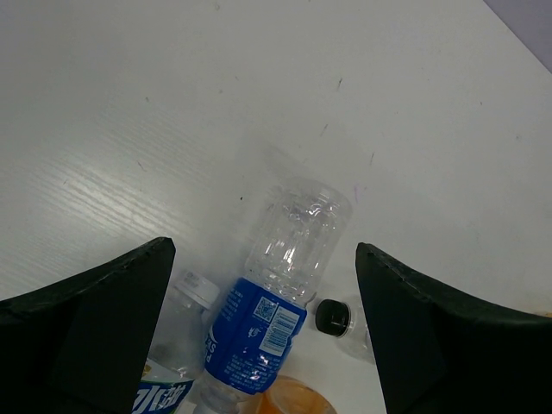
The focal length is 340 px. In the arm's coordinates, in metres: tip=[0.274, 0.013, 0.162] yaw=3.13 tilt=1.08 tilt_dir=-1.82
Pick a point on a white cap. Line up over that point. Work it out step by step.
White cap: pixel (191, 284)
Spot straight below the gripper: (195, 253)
Gap right in the picture ≈ -0.011 m
Gap up in the picture ≈ -0.022 m
Picture right, in the arm's axes = (cos(yaw), sin(yaw)) = (cos(3.13), sin(3.13)) = (-1.000, 0.012)
Picture up, in the arm's axes = (-sin(yaw), cos(yaw)) = (-0.012, -1.000)
Move = gap right × picture right + gap up × picture up = -0.011 × (-1.000, 0.012) + (-0.022) × (-0.012, -1.000) = (0.011, 0.022) m
Target = tip + move = (0.274, 0.013) + (0.011, 0.022) = (0.285, 0.035) m
Length of the move = √(0.011² + 0.022²) = 0.025 m
Lined up before the move (within 0.02 m)? 0.025 ≥ 0.02, so no
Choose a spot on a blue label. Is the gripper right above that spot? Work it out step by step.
Blue label: pixel (255, 327)
Spot straight below the gripper: (195, 253)
Gap right in the picture ≈ 0.033 m
Gap up in the picture ≈ -0.052 m
Picture right, in the arm's axes = (cos(yaw), sin(yaw)) = (cos(3.13), sin(3.13)) = (-1.000, 0.012)
Picture up, in the arm's axes = (-sin(yaw), cos(yaw)) = (-0.012, -1.000)
Move = gap right × picture right + gap up × picture up = 0.033 × (-1.000, 0.012) + (-0.052) × (-0.012, -1.000) = (-0.032, 0.052) m
Target = tip + move = (0.274, 0.013) + (-0.032, 0.052) = (0.242, 0.065) m
Length of the move = √((-0.032)² + 0.052²) = 0.061 m
Lined up (within 0.02 m)? 0.061 ≥ 0.02, so no
